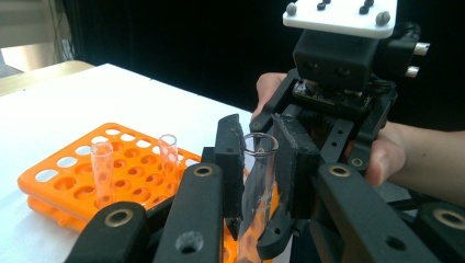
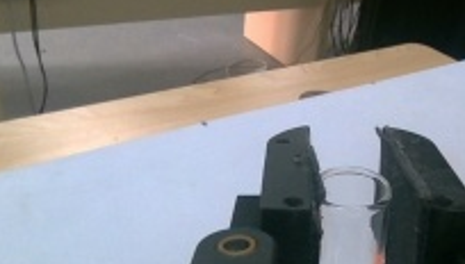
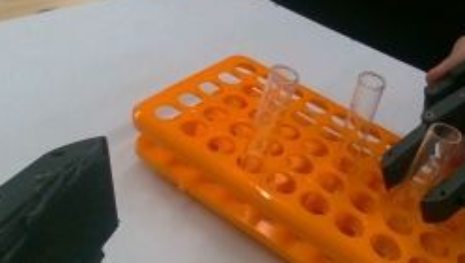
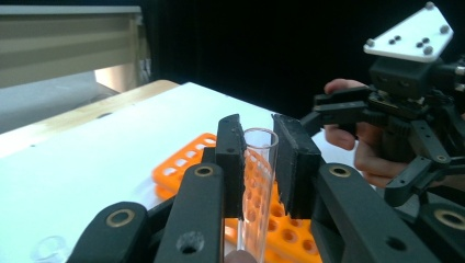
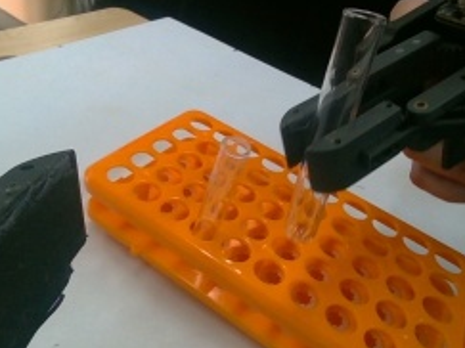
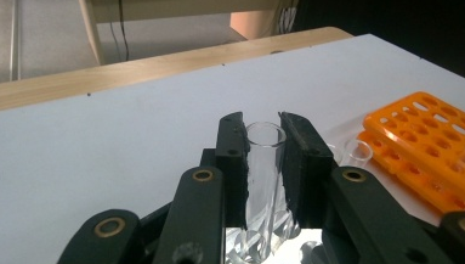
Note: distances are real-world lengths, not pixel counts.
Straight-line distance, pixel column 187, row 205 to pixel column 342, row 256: 4.3 centimeters.
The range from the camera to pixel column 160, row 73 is 42.8 centimeters.
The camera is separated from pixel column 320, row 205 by 8.2 centimeters.
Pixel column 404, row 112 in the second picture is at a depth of 46.5 centimeters.
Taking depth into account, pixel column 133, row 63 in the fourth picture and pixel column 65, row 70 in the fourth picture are 45.5 centimeters apart.
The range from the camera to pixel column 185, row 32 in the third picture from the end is 142.0 centimeters.
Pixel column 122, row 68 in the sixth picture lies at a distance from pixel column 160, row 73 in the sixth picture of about 6.4 centimeters.
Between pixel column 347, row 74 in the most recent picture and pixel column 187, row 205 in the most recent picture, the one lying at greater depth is pixel column 347, row 74 in the most recent picture.
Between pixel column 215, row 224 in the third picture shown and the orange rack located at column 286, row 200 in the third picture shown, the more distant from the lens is pixel column 215, row 224 in the third picture shown.
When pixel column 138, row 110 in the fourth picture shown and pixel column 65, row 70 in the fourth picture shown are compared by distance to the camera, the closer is pixel column 138, row 110 in the fourth picture shown.
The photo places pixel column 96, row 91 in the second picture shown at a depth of 189.3 centimeters.
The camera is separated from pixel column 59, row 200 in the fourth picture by 29.9 centimeters.
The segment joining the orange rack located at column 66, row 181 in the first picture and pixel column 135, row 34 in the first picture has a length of 123.0 centimeters.
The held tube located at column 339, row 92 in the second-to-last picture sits 15.2 centimeters from the camera.
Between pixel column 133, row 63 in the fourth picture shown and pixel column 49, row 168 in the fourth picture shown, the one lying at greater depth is pixel column 133, row 63 in the fourth picture shown.
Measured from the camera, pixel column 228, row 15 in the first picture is 101.7 centimeters away.
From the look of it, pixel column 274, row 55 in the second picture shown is 225.8 centimeters from the camera.
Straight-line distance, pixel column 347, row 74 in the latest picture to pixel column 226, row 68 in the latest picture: 20.8 centimeters.
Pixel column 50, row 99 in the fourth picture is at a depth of 184.4 centimeters.
